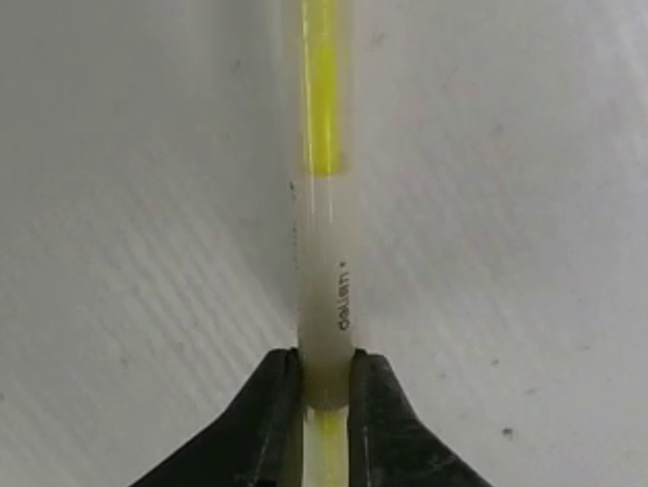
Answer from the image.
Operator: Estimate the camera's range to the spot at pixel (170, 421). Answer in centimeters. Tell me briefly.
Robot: From where the picture was taken, the spot at pixel (170, 421) is about 17.6 cm away.
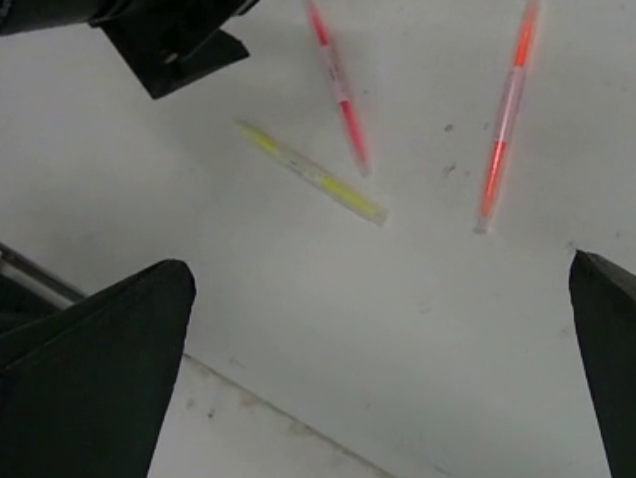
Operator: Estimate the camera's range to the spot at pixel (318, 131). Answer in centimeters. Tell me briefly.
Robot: From where the picture was taken, the spot at pixel (318, 131) is about 46.1 cm away.
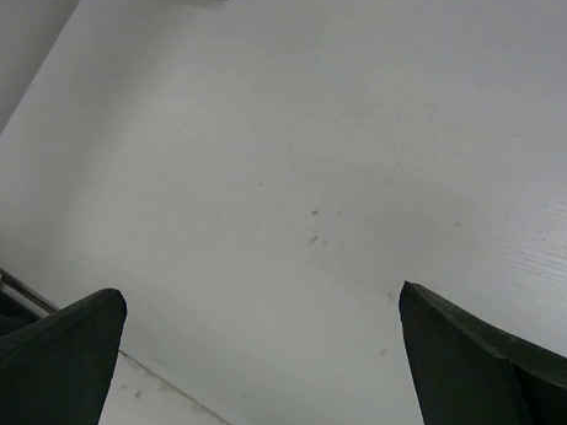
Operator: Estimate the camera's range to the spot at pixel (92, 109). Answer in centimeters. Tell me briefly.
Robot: From where the picture was taken, the spot at pixel (92, 109) is about 64.7 cm away.
